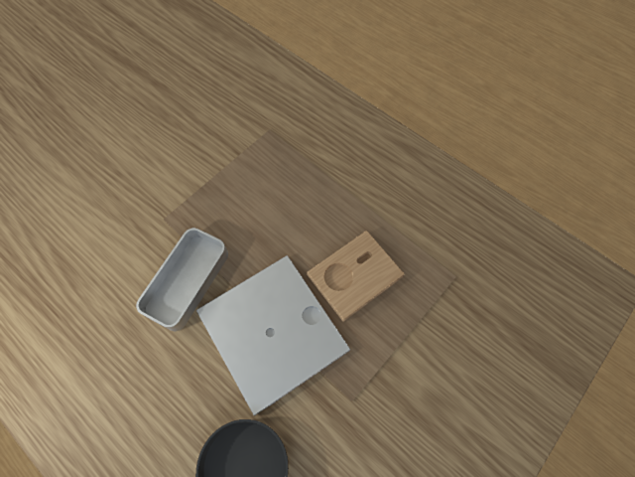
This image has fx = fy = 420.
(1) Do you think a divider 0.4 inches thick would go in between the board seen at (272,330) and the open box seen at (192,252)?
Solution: No.
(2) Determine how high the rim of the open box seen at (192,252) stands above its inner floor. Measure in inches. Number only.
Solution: 0.9
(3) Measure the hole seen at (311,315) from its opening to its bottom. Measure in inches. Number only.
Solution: 0.3
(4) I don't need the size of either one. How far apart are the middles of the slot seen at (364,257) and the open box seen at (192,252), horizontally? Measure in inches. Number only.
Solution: 9.7
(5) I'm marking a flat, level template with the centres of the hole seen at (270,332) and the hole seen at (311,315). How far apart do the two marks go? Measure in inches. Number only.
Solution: 2.3
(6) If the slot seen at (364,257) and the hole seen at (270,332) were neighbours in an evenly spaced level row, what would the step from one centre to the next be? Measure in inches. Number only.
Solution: 6.3
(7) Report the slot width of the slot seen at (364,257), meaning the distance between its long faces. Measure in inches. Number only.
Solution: 0.4
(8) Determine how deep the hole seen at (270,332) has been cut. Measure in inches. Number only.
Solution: 0.2
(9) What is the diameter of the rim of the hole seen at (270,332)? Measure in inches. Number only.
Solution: 0.5
